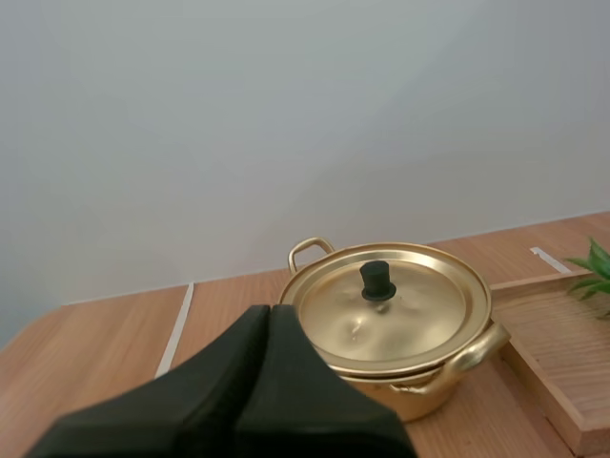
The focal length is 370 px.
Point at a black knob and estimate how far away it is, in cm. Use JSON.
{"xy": [379, 288], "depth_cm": 29.3}
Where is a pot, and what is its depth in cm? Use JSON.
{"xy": [395, 315], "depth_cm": 27.9}
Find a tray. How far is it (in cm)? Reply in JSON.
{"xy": [558, 352], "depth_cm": 30.7}
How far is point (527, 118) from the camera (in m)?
0.460
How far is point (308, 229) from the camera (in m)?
0.500
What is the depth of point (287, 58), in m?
0.406
